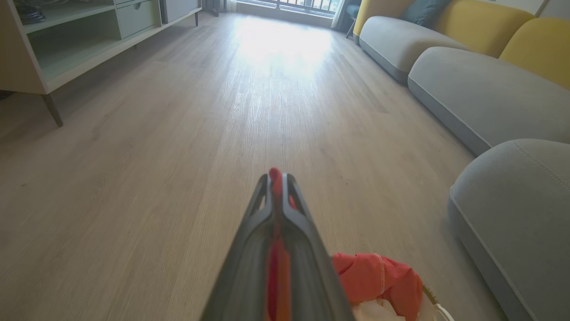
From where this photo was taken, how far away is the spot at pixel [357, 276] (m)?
Estimated at 0.448 m.

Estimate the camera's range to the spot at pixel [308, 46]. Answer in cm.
Depth: 225.2 cm.

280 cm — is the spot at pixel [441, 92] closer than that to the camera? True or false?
true

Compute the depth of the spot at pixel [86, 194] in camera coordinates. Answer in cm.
It's roughly 65.2 cm from the lens.

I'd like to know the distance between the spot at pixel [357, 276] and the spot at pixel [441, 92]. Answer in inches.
Around 50.6 in, point to point.

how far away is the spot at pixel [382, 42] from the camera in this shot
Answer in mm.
1984 mm from the camera.

